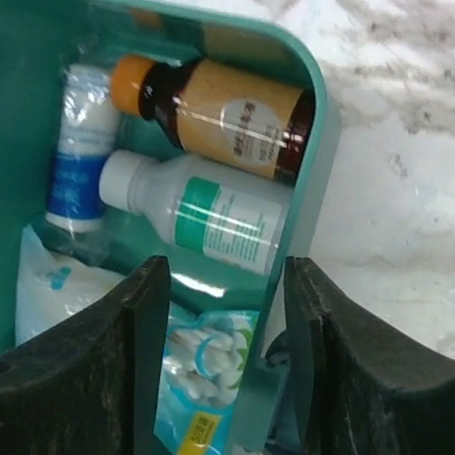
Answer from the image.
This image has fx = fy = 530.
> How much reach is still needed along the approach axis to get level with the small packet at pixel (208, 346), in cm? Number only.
3.0
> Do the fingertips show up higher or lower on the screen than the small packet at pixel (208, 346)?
higher
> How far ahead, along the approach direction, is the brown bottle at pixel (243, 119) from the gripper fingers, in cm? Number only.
8.6
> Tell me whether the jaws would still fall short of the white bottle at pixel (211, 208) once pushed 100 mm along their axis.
no
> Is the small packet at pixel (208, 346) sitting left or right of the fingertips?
left
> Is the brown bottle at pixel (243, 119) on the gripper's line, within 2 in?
yes
